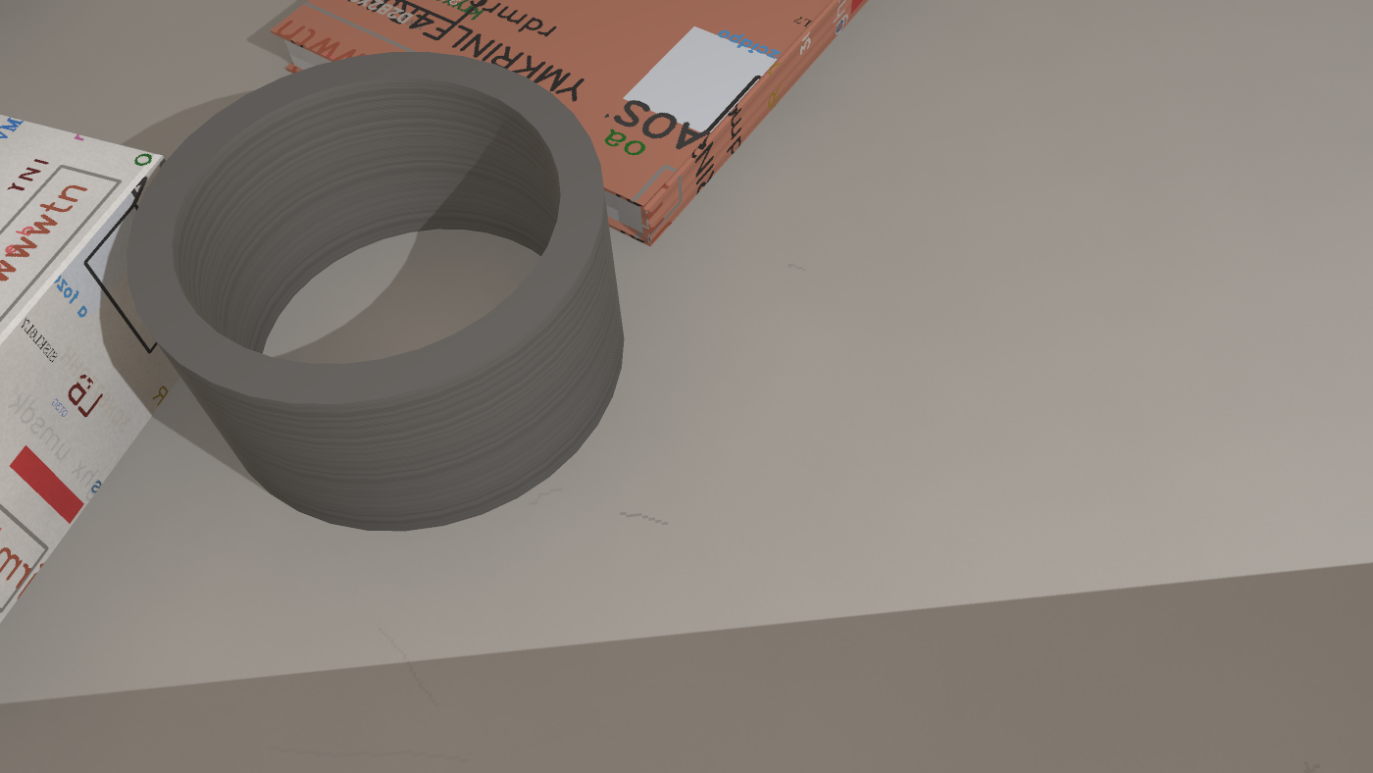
Operator: Find the distance between point (951, 4) and the camera. Reply in plain English.
Robot: Roughly 0.327m from the viewpoint.
Operator: Which of the two, point (436, 60) or point (734, 143), is further from the camera? Reply in plain English.
Robot: It's point (734, 143).
Operator: What's the depth to point (171, 637)? Reply in plain English.
Robot: Depth: 0.225m.
Operator: How long would a straight line from point (436, 60) to point (171, 637) be? Reply in plain English.
Robot: 0.132m
Operator: Point (458, 483) from point (734, 143), distance? Reply in plain English.
Robot: About 0.121m apart.
Operator: Depth of point (807, 522) from the viewer? Reply in plain English.
Robot: Approximately 0.234m.
Operator: Need the farther of point (787, 172) and point (458, 483) from the camera. Reply in plain English.
Robot: I think point (787, 172).
